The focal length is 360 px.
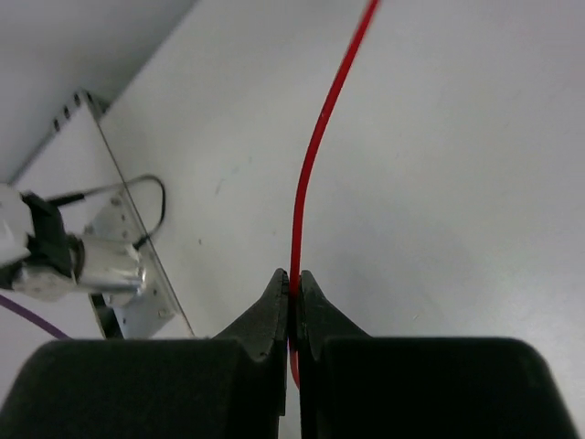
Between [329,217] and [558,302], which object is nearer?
[558,302]

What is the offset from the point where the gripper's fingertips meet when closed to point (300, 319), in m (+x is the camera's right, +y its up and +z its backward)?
(0.003, -0.002, 0.056)

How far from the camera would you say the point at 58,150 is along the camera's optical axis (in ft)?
1.888

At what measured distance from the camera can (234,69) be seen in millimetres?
446

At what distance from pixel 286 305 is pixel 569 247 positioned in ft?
0.839

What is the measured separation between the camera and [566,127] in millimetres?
274

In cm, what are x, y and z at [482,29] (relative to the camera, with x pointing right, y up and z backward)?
(16.5, 17.2, -31.8)

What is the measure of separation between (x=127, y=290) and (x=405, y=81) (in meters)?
0.381

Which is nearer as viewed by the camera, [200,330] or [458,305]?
[458,305]

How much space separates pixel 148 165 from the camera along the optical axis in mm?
484

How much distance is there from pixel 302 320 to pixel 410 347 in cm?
6.1

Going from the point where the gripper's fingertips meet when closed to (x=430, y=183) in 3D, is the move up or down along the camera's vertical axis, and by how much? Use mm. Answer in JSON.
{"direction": "up", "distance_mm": 57}

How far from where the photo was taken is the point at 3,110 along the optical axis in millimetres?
567

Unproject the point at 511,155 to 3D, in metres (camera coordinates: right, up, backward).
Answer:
(0.173, 0.054, -0.288)

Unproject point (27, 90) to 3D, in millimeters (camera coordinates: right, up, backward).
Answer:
(-426, 209, -563)

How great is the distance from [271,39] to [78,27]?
0.326m

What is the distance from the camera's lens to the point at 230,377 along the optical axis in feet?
0.108

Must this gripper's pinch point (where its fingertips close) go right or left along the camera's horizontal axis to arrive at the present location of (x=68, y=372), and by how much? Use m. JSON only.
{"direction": "left", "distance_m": 0.019}

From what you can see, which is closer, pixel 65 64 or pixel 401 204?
pixel 401 204

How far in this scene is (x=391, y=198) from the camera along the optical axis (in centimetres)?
32.6

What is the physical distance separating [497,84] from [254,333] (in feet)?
1.046

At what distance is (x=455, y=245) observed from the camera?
294 millimetres

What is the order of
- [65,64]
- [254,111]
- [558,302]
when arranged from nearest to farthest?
1. [558,302]
2. [254,111]
3. [65,64]

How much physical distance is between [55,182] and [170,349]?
0.651 m

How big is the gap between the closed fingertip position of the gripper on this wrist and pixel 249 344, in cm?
7.5

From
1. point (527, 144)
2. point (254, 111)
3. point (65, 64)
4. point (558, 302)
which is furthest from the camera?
point (65, 64)

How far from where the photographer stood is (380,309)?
0.311 m
